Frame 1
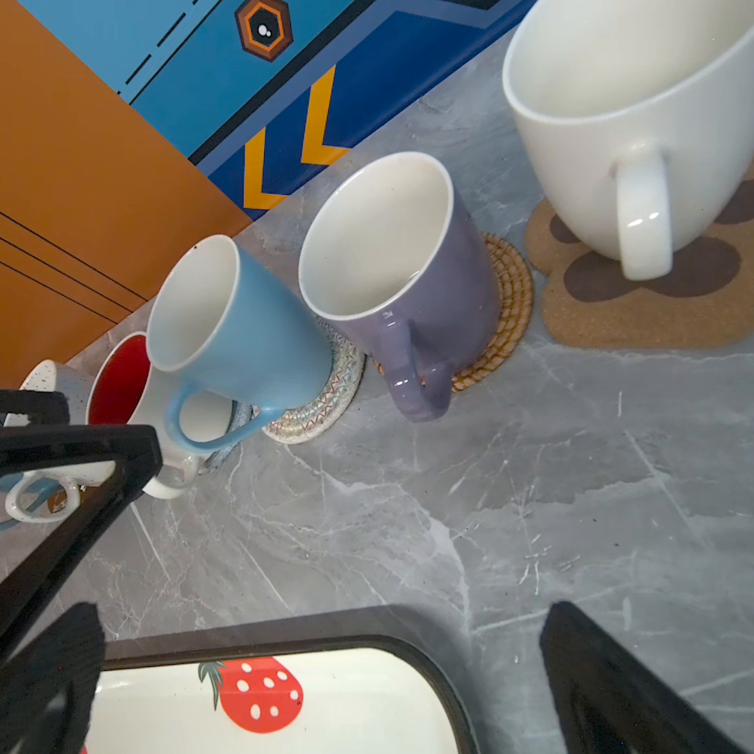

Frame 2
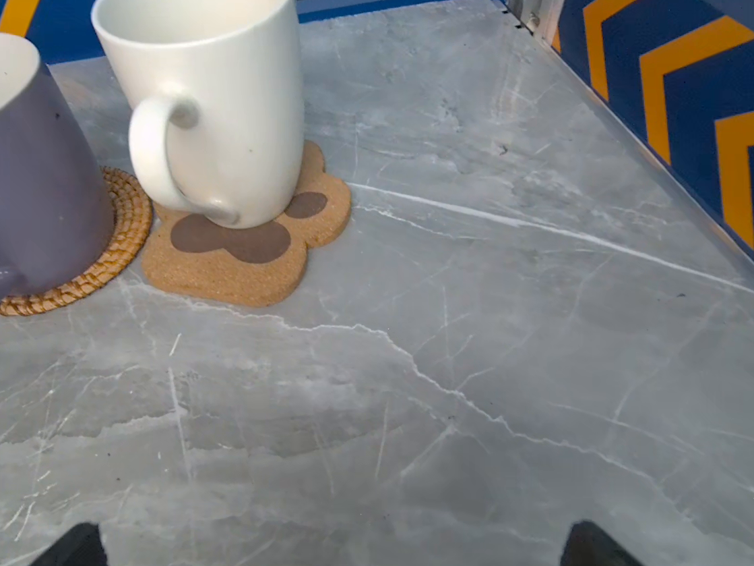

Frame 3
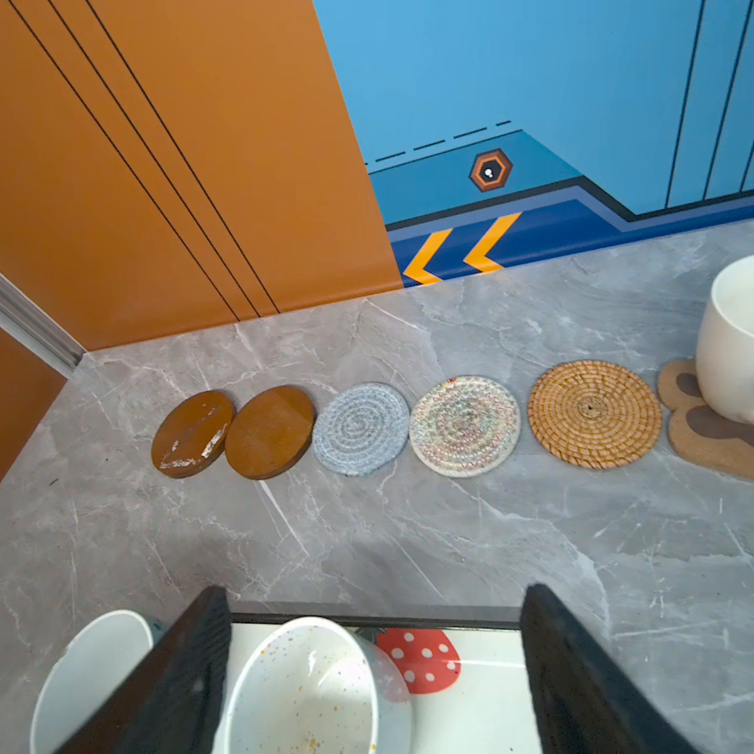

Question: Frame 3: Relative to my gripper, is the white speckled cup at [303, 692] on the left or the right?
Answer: left

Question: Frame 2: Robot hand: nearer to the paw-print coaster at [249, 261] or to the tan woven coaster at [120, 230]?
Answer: paw-print coaster

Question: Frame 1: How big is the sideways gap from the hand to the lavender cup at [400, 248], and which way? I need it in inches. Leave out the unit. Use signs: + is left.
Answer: -1.9

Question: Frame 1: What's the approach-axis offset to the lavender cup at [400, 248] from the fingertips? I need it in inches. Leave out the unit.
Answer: 8.0

